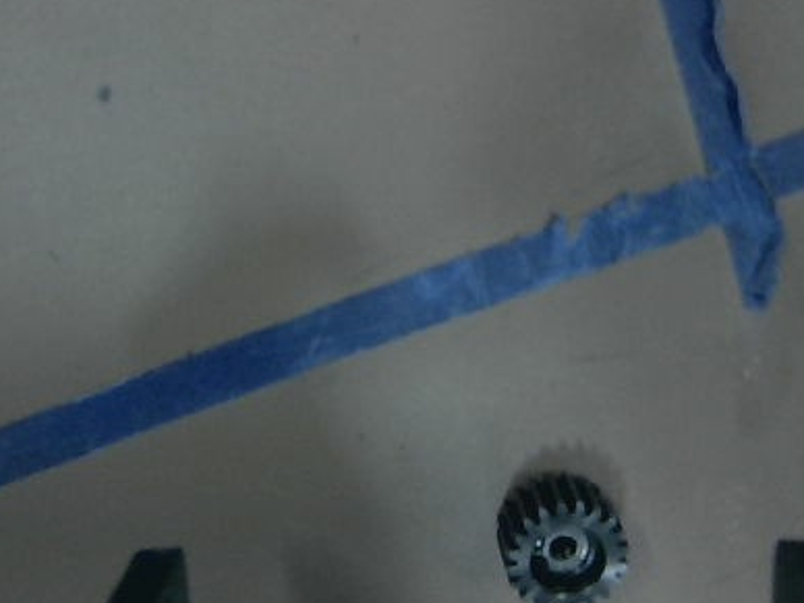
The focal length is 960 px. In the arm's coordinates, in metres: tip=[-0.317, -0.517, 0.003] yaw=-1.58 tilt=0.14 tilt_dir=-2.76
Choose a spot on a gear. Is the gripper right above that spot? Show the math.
Gear: at (556, 529)
Where the gripper would land: (463, 519)
Offset right in the picture ≈ 0.016 m
Offset up in the picture ≈ 0.000 m
Picture right, in the arm's axes = (cos(yaw), sin(yaw)) = (cos(-1.58), sin(-1.58)) = (-0.009, -1.000)
Picture up, in the arm's axes = (-sin(yaw), cos(yaw)) = (1.000, -0.009)
Move = offset right × picture right + offset up × picture up = 0.016 × (-0.009, -1.000) + 0.000 × (1.000, -0.009) = (0.000, -0.016) m
Target = tip + move = (-0.317, -0.517) + (0.000, -0.016) = (-0.317, -0.533) m
Distance to move = √(0.000² + (-0.016)²) = 0.016 m
Lined up (within 0.02 m)? 0.016 < 0.02, so yes
